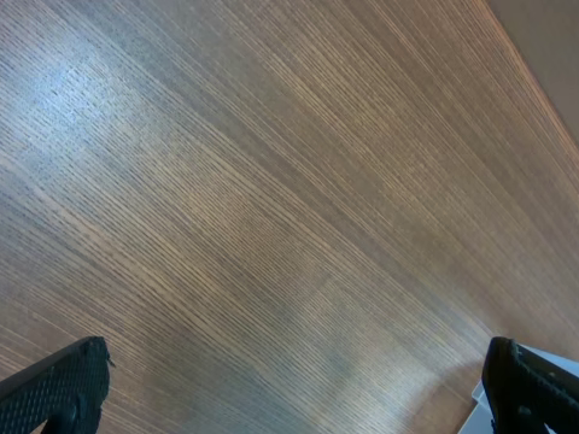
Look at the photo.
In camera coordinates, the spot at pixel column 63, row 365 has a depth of 8 cm.
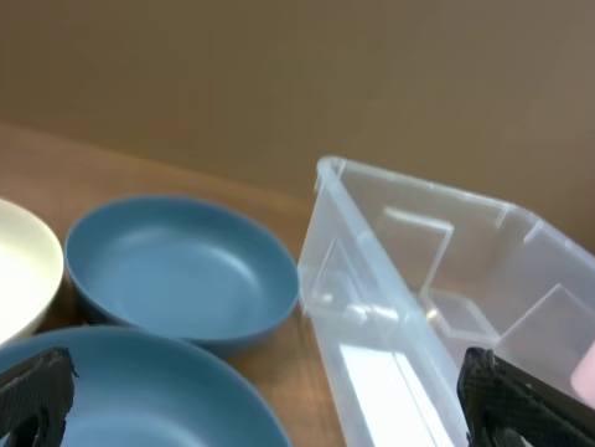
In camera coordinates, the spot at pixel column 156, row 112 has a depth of 55 cm.
